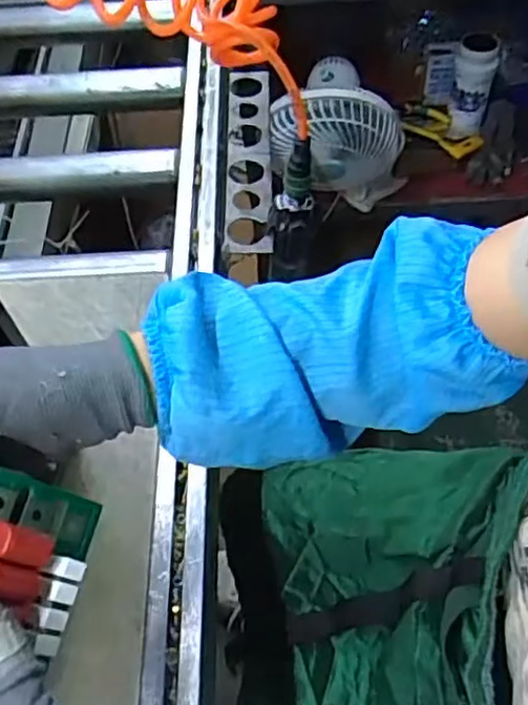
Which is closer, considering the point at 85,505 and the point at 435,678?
the point at 85,505

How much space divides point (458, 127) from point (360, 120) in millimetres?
314

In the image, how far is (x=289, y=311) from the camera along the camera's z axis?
39.0cm

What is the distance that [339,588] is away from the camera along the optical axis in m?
0.59

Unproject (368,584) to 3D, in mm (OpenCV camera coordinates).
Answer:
(90, 198, 575)

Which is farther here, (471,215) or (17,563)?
(471,215)

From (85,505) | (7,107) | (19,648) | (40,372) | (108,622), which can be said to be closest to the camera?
(19,648)

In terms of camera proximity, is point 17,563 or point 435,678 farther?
point 435,678

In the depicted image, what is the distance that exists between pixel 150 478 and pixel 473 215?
2.930 feet

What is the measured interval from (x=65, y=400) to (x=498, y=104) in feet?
3.52

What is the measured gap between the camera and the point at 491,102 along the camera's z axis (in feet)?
3.88

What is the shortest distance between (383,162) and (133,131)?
1.378ft

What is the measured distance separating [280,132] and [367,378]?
67.0 centimetres

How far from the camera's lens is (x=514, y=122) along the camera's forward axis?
3.873 feet

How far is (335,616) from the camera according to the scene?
59.1cm

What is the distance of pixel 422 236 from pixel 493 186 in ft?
2.89

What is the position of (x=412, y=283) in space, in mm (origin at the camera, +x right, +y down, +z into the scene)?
(81, -38, 372)

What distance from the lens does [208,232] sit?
67.1 cm

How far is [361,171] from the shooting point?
3.442ft

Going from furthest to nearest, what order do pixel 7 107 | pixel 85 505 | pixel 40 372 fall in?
1. pixel 7 107
2. pixel 85 505
3. pixel 40 372

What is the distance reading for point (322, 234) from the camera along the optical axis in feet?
3.88

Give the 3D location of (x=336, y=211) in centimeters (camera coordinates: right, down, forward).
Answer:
(12.5, -23.9, 117.1)

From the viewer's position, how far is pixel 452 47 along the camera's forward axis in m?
1.24
